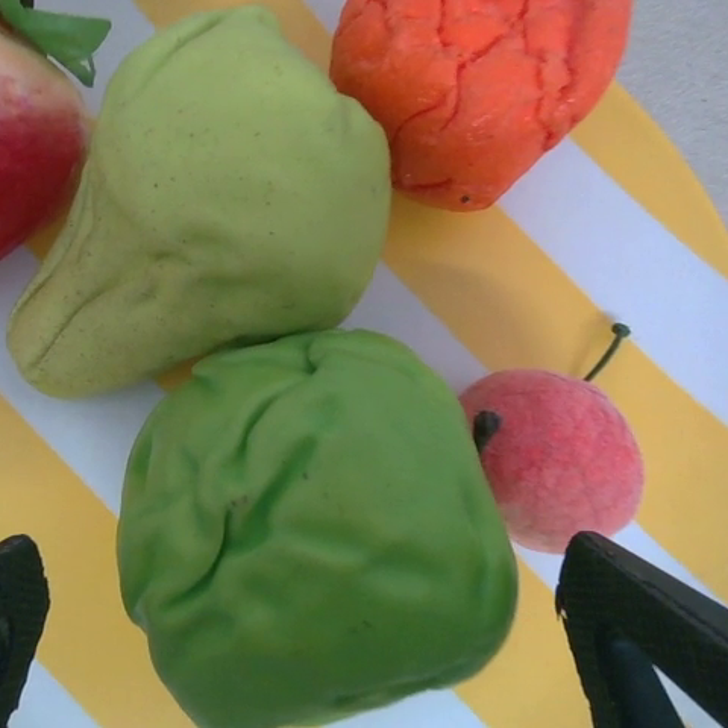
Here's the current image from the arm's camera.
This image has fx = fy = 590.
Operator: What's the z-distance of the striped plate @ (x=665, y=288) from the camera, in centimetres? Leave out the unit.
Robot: 15.7
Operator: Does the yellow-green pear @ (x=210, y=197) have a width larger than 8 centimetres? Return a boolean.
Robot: False
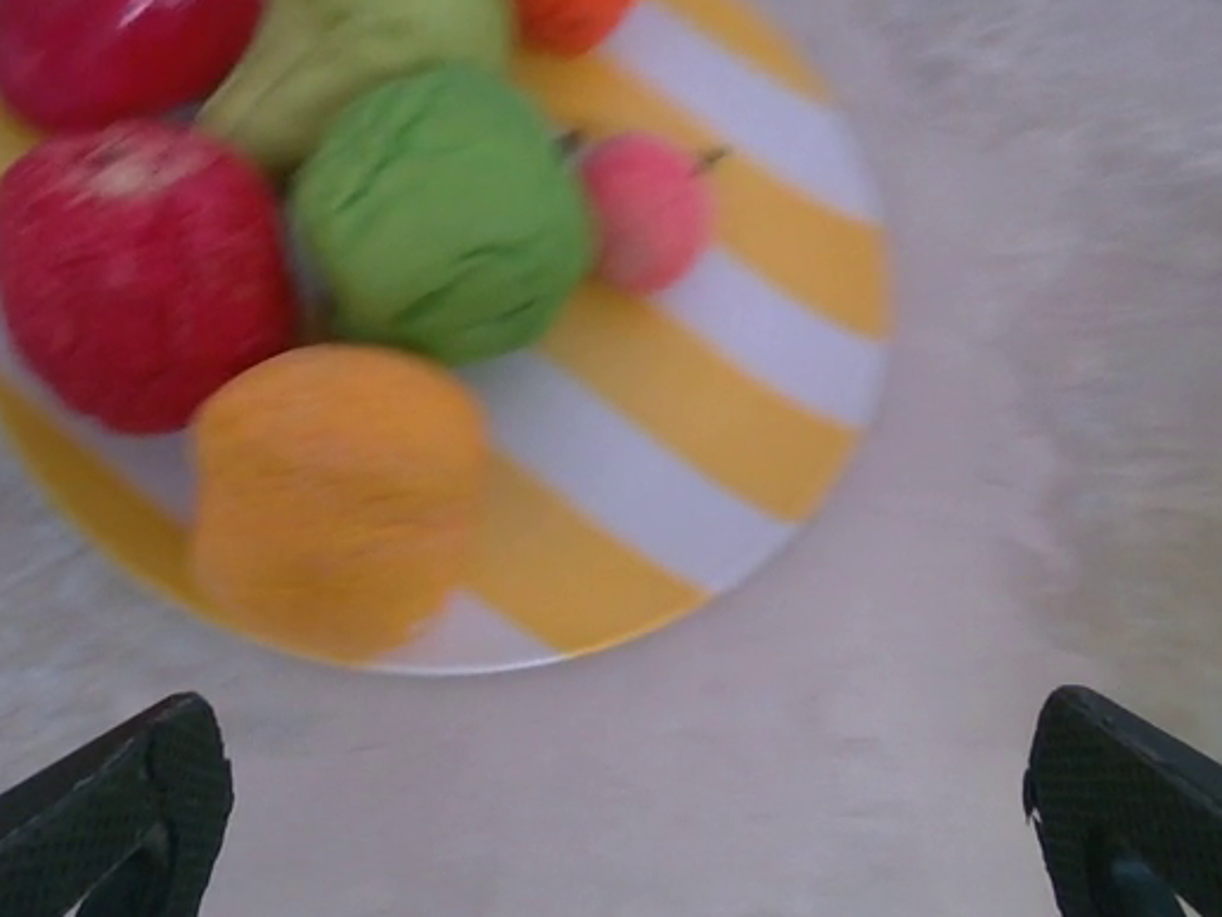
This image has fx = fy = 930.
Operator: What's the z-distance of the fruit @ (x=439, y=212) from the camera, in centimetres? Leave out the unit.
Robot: 19.4
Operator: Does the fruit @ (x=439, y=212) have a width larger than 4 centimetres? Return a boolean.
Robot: True
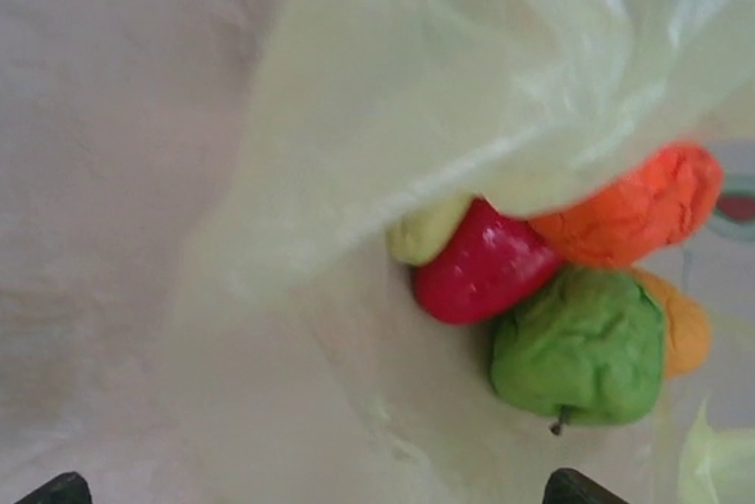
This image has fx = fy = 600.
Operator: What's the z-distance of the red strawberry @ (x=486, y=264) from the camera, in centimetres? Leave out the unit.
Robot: 24.0
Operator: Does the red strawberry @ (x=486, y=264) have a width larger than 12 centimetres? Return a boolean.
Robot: False
